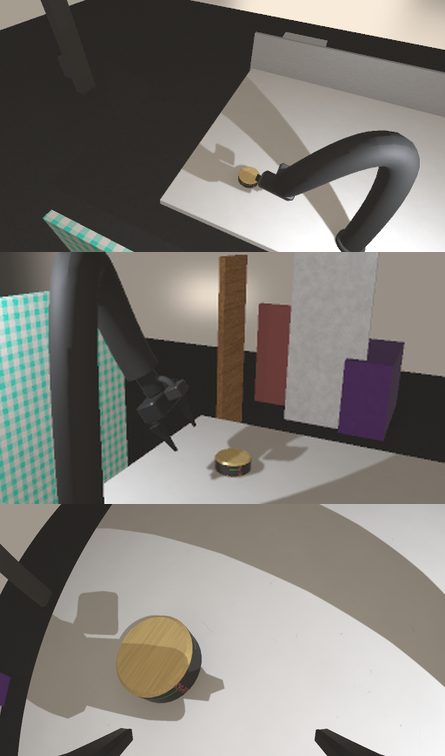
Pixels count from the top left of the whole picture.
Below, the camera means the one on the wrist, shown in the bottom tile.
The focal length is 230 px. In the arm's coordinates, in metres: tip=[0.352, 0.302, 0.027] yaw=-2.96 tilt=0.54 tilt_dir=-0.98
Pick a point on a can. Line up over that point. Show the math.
Can: at (159, 659)
Going straight down, the gripper lands at: (250, 741)
Offset right in the image ≈ -0.076 m
Offset up in the image ≈ 0.070 m
Image right, in the arm's axes = (cos(yaw), sin(yaw)) = (cos(-2.96), sin(-2.96)) = (-0.984, -0.181)
Image up, in the arm's axes = (-sin(yaw), cos(yaw)) = (0.181, -0.984)
Move = offset right · image right + offset up · image up = -0.076 · (-0.984, -0.181) + 0.070 · (0.181, -0.984) = (0.087, -0.055) m
Target = tip + move = (0.352, 0.302) + (0.087, -0.055) = (0.439, 0.247) m
Distance to move = √(0.087² + (-0.055)²) = 0.103 m
Lined up before moving (within 0.02 m)? 0.103 ≥ 0.02, so no
